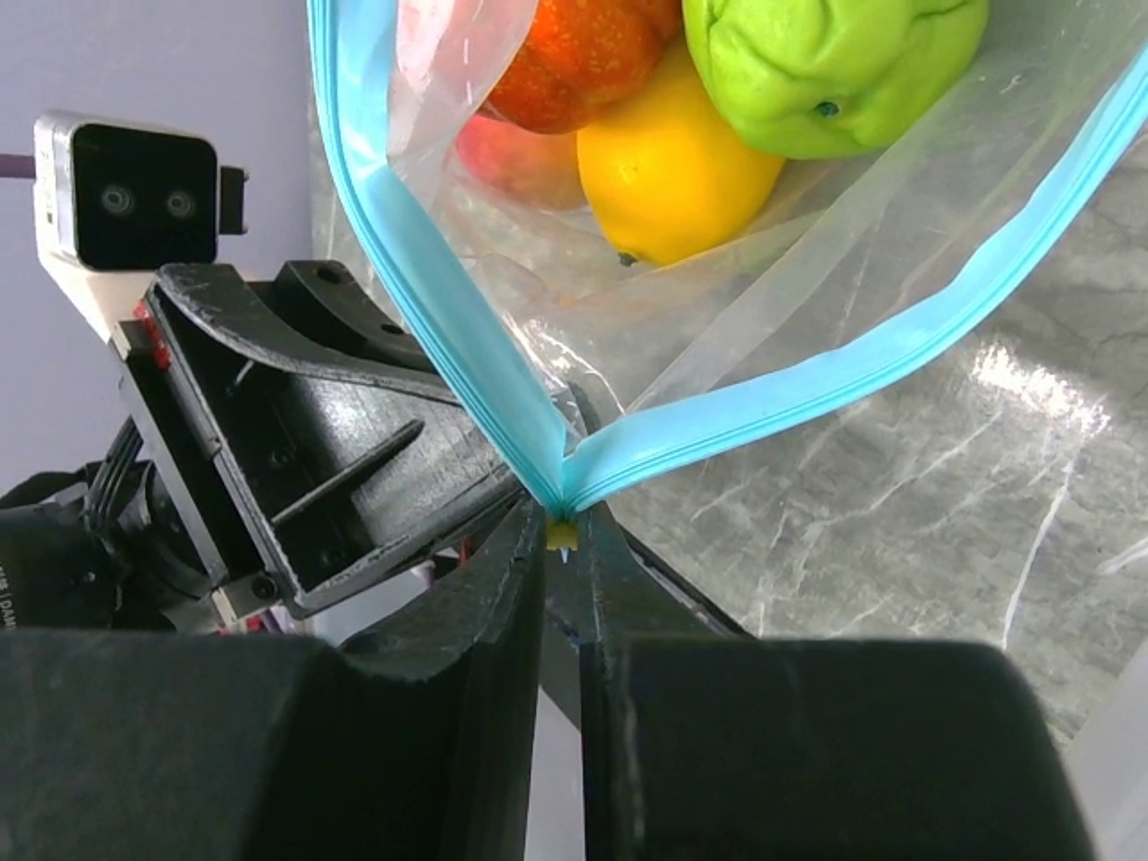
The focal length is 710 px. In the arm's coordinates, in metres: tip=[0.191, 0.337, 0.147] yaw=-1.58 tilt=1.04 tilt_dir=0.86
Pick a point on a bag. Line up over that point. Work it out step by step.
Bag: pixel (874, 259)
Spot straight below the gripper: (902, 411)
Gap right in the image ~ -0.014 m
Gap up in the image ~ 0.047 m
Image right, in the arm's axes = (cos(yaw), sin(yaw)) = (cos(-1.58), sin(-1.58)) = (-0.009, -1.000)
Image up, in the arm's axes = (-sin(yaw), cos(yaw)) = (1.000, -0.009)
Move = gap right * image right + gap up * image up = -0.014 * (-0.009, -1.000) + 0.047 * (1.000, -0.009) = (0.047, 0.014) m
New position = tip + move = (0.191, 0.337) + (0.047, 0.014) = (0.238, 0.351) m
Length of the move = sqrt(0.047**2 + 0.014**2) = 0.049 m
Lined up before the move (within 0.02 m)? 0.049 >= 0.02, so no
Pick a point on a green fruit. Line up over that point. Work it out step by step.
Green fruit: pixel (815, 79)
Spot straight below the gripper: (902, 411)
Gap right in the image ~ 0.011 m (measured in the arm's xy plane; from this camera angle, the point appears left of the landing spot)
Gap up in the image ~ 0.088 m
Image right, in the arm's axes = (cos(yaw), sin(yaw)) = (cos(-1.58), sin(-1.58)) = (-0.009, -1.000)
Image up, in the arm's axes = (-sin(yaw), cos(yaw)) = (1.000, -0.009)
Move = gap right * image right + gap up * image up = 0.011 * (-0.009, -1.000) + 0.088 * (1.000, -0.009) = (0.088, -0.012) m
New position = tip + move = (0.191, 0.337) + (0.088, -0.012) = (0.279, 0.325) m
Length of the move = sqrt(0.088**2 + (-0.012)**2) = 0.089 m
Lined up before the move (within 0.02 m)? 0.089 >= 0.02, so no
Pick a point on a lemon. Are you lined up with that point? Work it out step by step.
Lemon: pixel (671, 180)
Spot straight below the gripper: (902, 411)
Gap right in the image ~ -0.049 m
Gap up in the image ~ 0.071 m
Image right, in the arm's axes = (cos(yaw), sin(yaw)) = (cos(-1.58), sin(-1.58)) = (-0.009, -1.000)
Image up, in the arm's axes = (-sin(yaw), cos(yaw)) = (1.000, -0.009)
Move = gap right * image right + gap up * image up = -0.049 * (-0.009, -1.000) + 0.071 * (1.000, -0.009) = (0.071, 0.048) m
New position = tip + move = (0.191, 0.337) + (0.071, 0.048) = (0.262, 0.385) m
Length of the move = sqrt(0.071**2 + 0.048**2) = 0.086 m
Lined up (within 0.02 m)? 0.086 >= 0.02, so no
